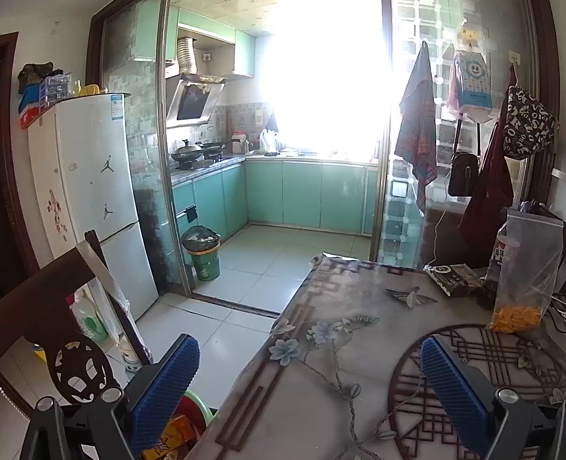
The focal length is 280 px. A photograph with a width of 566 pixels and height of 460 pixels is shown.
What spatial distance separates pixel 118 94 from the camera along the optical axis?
50.60 inches

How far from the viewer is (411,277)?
0.672 meters

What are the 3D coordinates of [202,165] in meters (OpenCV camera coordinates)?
(-0.738, -0.597, 2.404)

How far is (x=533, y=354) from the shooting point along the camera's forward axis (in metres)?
0.354

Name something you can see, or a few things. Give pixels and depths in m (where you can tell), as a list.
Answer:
- dark chair (41,318)
- green kitchen bin (205,251): 1.990 m

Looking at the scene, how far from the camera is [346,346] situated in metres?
0.468

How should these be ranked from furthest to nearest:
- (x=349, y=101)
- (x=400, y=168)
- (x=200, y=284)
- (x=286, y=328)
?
(x=349, y=101)
(x=200, y=284)
(x=400, y=168)
(x=286, y=328)

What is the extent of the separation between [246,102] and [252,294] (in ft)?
8.086

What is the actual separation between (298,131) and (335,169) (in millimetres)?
816

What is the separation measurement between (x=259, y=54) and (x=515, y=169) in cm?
309.8

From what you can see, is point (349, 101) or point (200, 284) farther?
point (349, 101)

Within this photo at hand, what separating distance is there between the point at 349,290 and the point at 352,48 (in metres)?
2.902

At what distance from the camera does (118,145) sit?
1388 mm

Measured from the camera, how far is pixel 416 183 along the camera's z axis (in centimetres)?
103.7

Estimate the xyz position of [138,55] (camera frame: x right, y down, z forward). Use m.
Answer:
(-0.973, -1.169, 1.363)

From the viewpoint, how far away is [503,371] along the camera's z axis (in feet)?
1.120

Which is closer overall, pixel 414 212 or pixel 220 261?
pixel 414 212

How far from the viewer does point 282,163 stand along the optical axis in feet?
9.071
